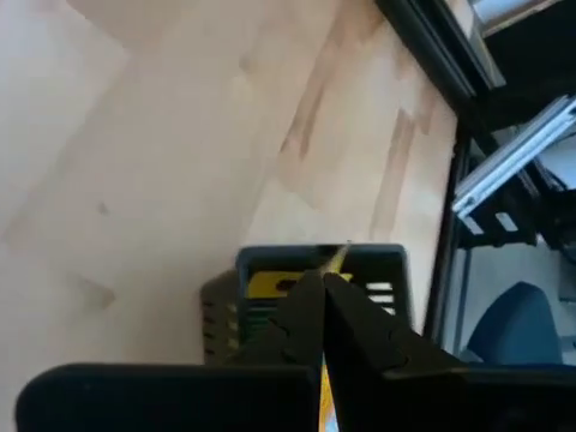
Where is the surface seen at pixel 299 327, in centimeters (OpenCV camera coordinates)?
(0.2, 2.1, 7.2)

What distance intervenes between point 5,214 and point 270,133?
0.16 meters

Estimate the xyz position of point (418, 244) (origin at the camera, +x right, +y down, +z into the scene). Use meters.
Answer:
(0.125, 0.027, 0.375)

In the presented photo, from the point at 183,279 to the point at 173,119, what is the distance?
0.286ft

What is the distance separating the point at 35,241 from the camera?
158mm

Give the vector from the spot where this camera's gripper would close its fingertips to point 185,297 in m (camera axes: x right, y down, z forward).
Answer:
(-0.062, 0.022, 0.092)

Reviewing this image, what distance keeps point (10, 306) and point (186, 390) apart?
15.2 centimetres

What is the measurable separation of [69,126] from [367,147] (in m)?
0.24

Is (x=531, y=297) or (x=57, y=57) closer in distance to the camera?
(x=57, y=57)

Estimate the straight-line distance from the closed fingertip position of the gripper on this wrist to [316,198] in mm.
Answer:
179

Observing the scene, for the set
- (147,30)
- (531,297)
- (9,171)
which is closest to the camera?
(9,171)

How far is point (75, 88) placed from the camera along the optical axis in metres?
0.18

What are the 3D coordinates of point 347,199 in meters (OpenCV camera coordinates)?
(0.047, -0.013, 0.311)

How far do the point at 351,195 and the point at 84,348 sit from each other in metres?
0.22

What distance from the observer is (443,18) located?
1.301 feet

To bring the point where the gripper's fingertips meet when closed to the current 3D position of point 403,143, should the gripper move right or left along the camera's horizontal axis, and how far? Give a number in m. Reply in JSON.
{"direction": "right", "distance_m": 0.107}

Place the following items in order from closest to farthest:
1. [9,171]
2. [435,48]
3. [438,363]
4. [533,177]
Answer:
[438,363], [9,171], [435,48], [533,177]

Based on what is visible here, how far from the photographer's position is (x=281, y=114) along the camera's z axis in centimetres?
27.3

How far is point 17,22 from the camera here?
0.545 ft

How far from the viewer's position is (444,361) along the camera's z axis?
61 millimetres

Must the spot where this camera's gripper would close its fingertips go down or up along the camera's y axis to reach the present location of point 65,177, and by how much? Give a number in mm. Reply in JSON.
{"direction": "up", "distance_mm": 38}

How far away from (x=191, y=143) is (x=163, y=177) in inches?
1.09

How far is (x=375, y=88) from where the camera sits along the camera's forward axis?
0.37 m

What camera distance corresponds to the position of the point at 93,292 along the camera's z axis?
170 mm

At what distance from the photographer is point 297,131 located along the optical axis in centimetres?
28.2

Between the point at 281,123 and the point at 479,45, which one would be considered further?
the point at 479,45

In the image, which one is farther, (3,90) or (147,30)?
(147,30)
